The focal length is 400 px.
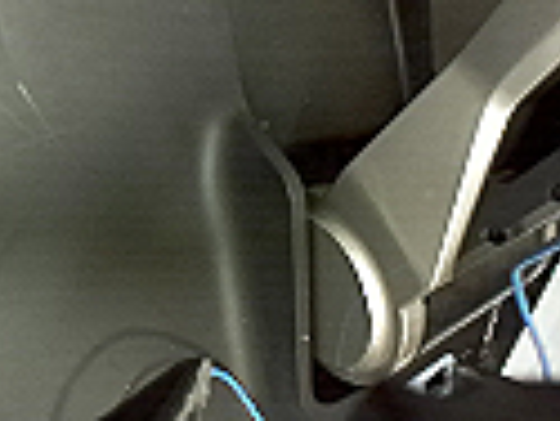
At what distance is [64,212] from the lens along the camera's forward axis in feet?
0.621

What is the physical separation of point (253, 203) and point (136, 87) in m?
0.087

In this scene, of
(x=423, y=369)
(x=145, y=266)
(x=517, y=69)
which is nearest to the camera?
(x=517, y=69)

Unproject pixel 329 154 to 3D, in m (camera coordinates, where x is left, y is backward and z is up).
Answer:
(-0.039, -0.324, 0.044)

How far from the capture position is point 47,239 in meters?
0.186

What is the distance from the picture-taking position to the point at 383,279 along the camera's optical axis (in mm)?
210

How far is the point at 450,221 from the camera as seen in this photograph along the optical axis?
0.190 metres

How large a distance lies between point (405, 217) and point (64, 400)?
0.647 ft

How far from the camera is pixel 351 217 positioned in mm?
218

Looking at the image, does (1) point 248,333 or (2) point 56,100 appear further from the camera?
(1) point 248,333

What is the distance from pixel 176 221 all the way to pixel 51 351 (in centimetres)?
9.2

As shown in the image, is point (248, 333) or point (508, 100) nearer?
point (508, 100)

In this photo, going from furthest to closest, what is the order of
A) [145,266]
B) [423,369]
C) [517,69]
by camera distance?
[423,369] → [145,266] → [517,69]

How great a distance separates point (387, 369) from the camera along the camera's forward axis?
0.229 metres

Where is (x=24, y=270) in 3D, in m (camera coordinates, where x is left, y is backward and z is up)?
(0.121, -0.181, -0.029)

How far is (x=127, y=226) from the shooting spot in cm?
20.8

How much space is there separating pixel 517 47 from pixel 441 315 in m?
0.139

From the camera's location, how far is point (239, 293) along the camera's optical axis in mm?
246

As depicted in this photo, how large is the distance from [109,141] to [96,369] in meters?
0.122

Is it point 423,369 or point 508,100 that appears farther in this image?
point 423,369

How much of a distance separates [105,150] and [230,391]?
170 millimetres

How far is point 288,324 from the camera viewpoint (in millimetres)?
244

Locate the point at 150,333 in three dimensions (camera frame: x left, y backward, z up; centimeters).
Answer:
(7.4, -22.2, -7.0)
